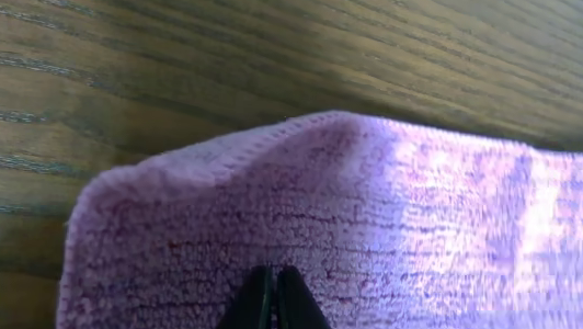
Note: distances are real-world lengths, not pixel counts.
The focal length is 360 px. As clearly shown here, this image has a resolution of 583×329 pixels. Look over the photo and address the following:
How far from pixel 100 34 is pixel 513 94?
0.523 ft

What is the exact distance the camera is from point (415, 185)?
12.0 cm

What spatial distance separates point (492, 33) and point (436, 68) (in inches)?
1.55

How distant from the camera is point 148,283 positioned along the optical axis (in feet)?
0.275

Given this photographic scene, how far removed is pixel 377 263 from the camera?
4.46 inches

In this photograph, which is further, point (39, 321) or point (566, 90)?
point (566, 90)

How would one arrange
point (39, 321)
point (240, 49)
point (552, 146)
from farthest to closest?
point (552, 146), point (240, 49), point (39, 321)

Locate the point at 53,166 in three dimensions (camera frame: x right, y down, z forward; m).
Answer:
(-0.054, 0.000, 0.076)

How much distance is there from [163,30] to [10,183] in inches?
1.98

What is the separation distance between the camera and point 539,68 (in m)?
0.167

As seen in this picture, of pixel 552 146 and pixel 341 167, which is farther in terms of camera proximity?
pixel 552 146

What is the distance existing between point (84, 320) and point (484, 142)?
138 millimetres

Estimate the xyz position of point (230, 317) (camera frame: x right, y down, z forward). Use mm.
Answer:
(-11, 28, 65)

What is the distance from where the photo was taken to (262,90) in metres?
0.101

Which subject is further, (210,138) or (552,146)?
(552,146)

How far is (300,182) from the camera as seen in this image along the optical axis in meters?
0.101

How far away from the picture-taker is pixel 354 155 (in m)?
0.108

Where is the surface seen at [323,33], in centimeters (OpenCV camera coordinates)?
(1.0, -4.1, 11.2)

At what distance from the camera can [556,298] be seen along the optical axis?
0.158 meters

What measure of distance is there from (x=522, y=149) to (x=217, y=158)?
12.2cm

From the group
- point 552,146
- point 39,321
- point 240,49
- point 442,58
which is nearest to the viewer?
point 39,321

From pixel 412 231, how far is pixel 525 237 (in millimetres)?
61

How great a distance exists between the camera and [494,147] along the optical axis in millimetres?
137
